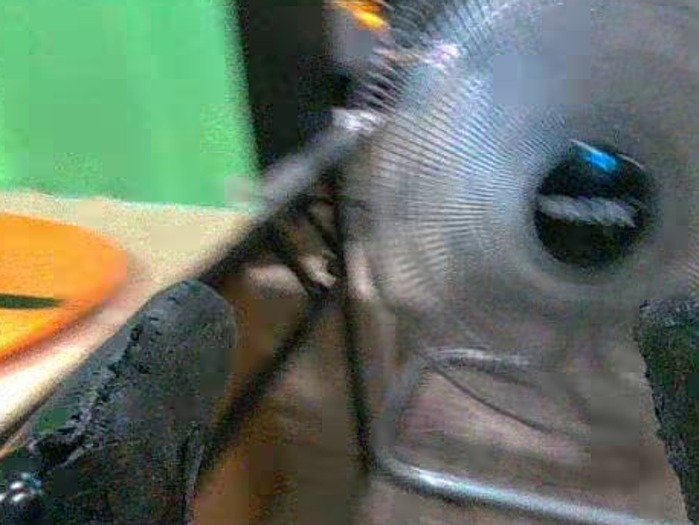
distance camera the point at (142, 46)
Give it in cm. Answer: 49.6
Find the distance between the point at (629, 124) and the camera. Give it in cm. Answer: 39.1
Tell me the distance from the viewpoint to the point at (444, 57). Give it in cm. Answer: 45.3
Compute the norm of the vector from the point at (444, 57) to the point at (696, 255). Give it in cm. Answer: 22.6
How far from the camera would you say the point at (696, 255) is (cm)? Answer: 39.0
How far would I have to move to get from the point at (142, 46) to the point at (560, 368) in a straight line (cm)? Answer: 41.6
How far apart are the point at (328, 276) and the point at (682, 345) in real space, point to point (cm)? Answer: 75.2
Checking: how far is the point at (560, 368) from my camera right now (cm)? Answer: 47.6
